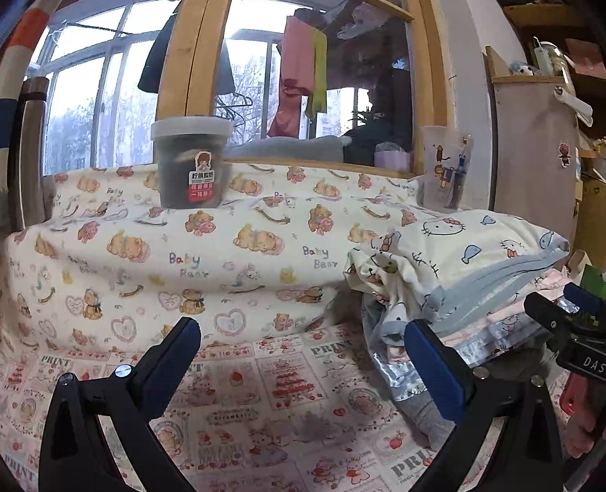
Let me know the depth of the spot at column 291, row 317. roughly 0.275m
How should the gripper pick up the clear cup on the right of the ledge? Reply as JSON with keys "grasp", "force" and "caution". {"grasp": "close the jaws around the sides of the cup", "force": "light", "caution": "keep it upright and don't snag the cloth under it"}
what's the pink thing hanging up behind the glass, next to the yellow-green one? a piece of hanging cloth or clothing
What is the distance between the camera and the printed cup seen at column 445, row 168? roughly 0.364m
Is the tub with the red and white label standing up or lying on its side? It's standing upright.
